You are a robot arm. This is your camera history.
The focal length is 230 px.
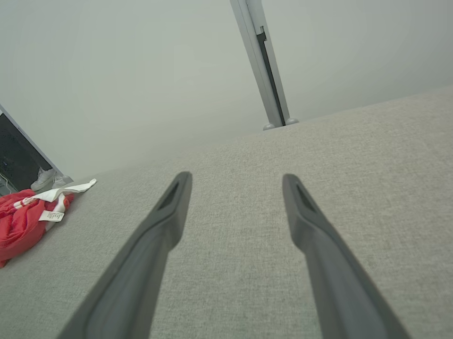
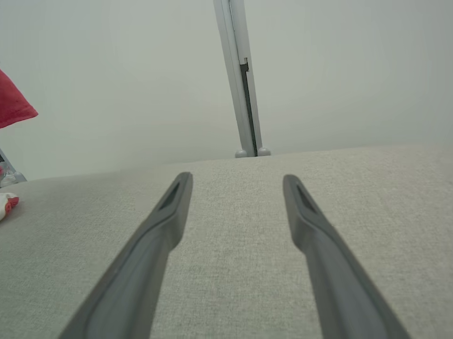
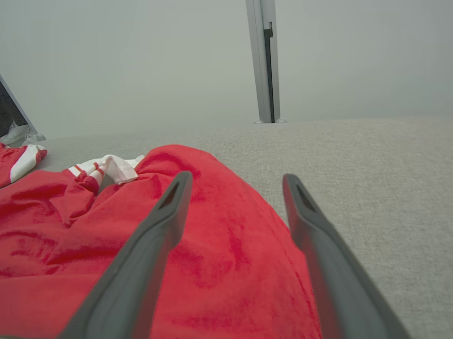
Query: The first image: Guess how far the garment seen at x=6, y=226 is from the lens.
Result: 35.5 centimeters.
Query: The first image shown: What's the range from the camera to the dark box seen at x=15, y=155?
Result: 167.5 centimeters.
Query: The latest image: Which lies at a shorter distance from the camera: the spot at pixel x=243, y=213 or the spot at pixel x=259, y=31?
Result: The spot at pixel x=243, y=213.
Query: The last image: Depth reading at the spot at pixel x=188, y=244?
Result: 19.3 centimeters.
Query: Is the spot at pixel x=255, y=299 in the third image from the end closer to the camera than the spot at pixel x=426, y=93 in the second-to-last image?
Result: Yep.
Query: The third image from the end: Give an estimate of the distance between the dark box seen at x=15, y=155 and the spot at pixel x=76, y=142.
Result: 119.8 centimeters.
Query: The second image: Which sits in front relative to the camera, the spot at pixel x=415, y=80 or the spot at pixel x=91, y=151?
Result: The spot at pixel x=415, y=80.
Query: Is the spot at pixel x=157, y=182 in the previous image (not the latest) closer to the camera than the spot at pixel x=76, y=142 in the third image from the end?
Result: Yep.
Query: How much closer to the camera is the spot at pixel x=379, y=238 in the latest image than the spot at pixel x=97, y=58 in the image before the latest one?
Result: 46.8 centimeters.
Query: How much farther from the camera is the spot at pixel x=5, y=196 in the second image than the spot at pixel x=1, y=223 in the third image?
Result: 14.9 centimeters.
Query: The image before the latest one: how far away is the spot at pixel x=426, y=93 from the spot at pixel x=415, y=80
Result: 4.7 centimeters.
